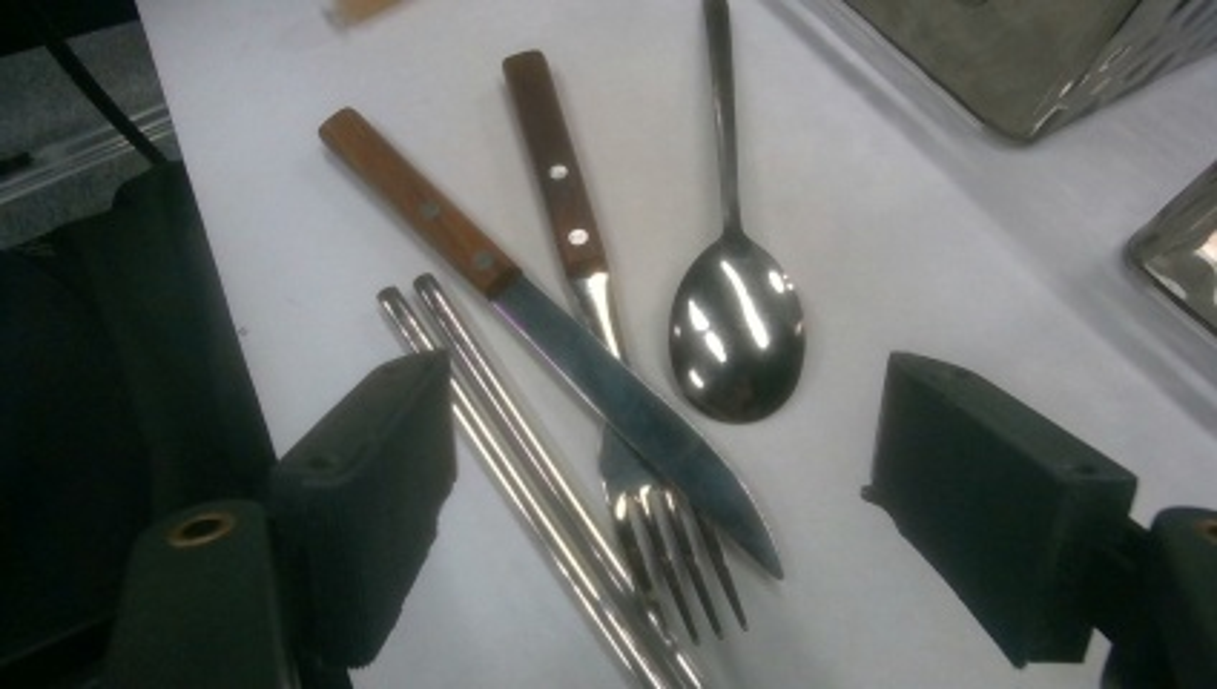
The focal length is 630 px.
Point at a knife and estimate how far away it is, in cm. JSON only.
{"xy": [575, 357], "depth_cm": 17.6}
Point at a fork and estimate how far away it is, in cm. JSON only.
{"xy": [566, 202], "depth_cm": 19.4}
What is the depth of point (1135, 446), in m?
0.160
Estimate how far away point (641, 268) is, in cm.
19.4
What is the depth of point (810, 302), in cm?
18.5
